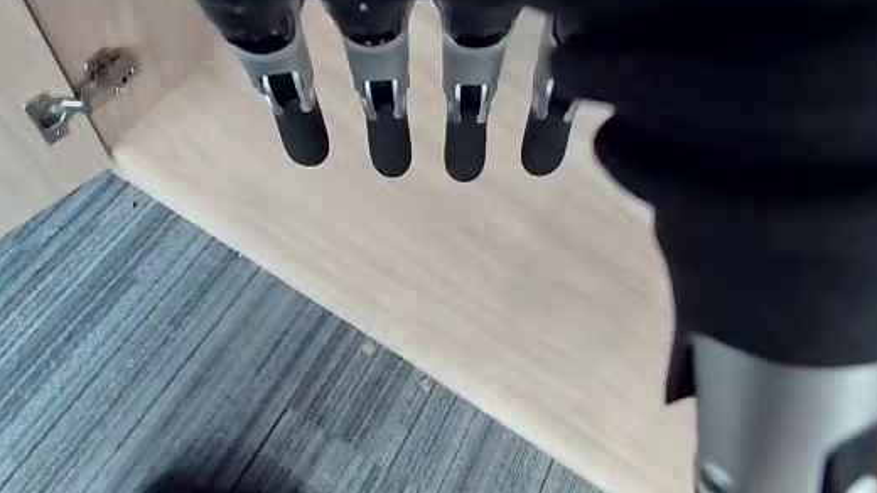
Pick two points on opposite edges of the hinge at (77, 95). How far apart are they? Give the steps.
True size ~ 10.3 cm
Opposite edges: (35, 126), (134, 56)
Size in the image = sqrt((134 - 35)**2 + (126 - 56)**2) = 121 px
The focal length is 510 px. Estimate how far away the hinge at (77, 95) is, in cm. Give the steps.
Depth = focal length * true size / size in the image = 510 * 10.3 / 121 = 43.4 cm
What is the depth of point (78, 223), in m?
0.567
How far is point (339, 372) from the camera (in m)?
0.602
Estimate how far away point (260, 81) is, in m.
0.124
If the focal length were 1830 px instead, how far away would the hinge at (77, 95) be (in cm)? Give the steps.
Depth = focal length * true size / size in the image = 1830 * 10.3 / 121 = 155.8 cm
